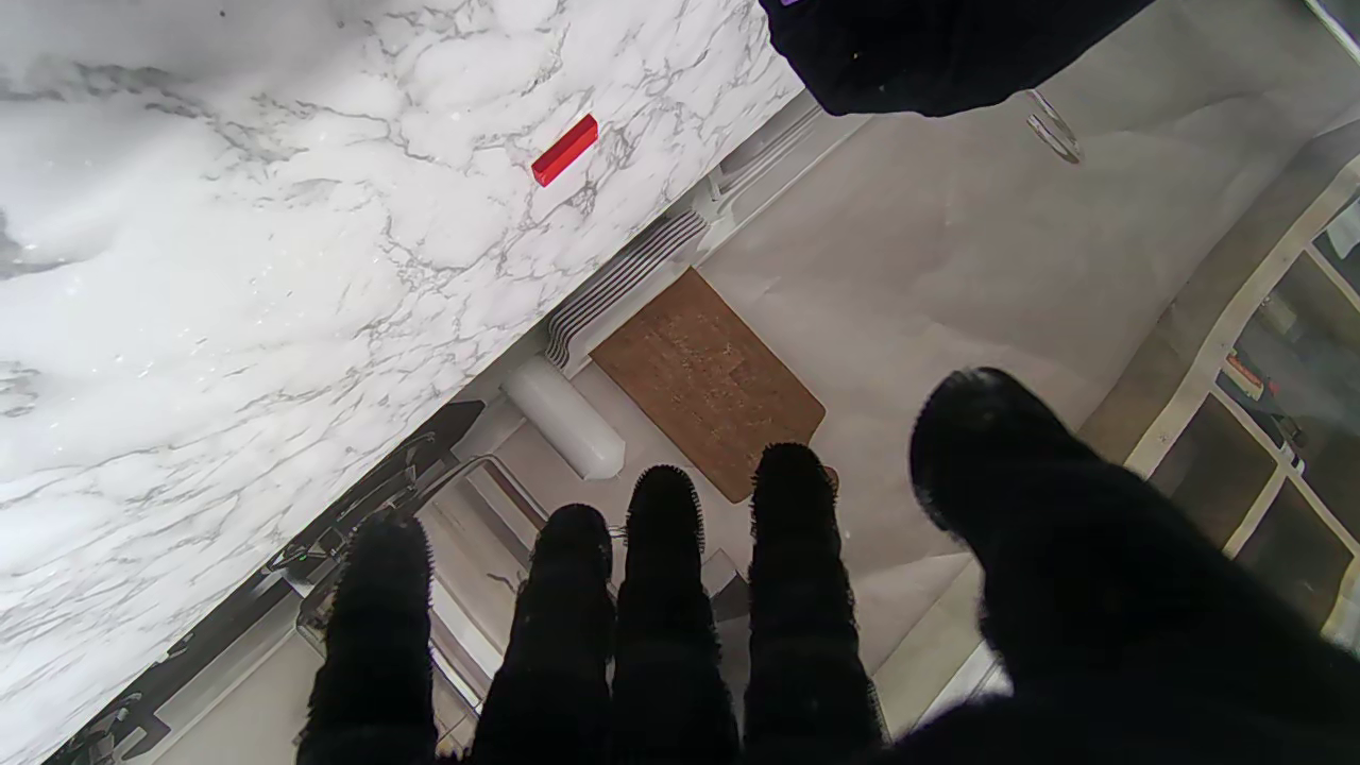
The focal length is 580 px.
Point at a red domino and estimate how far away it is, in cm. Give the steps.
Position in the image: (582, 134)
Endpoints: (535, 178), (596, 123)
Span in pixels = √((596 - 535)² + (178 - 123)²) = 82 px
Physical span ≈ 4.6 cm
Depth = focal length × physical span / span in pixels = 580 × 4.6 / 82 = 32.5 cm
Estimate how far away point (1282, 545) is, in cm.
72.4
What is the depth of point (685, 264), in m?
0.697
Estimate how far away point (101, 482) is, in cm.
23.7
